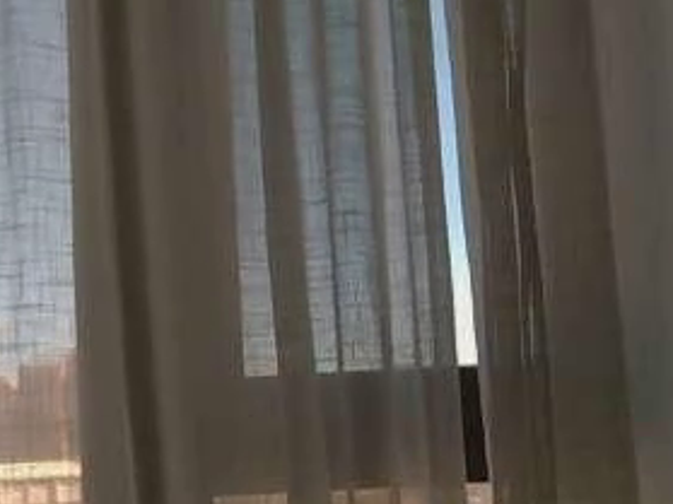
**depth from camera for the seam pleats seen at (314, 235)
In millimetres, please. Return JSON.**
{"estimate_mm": 942}

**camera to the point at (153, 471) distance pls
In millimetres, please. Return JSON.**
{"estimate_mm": 856}

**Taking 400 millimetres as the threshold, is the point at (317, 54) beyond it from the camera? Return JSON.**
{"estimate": true}

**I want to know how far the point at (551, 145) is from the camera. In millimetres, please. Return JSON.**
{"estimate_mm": 932}

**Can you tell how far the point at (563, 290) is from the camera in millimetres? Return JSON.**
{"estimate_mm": 898}

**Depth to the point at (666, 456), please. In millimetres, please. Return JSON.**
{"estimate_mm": 881}

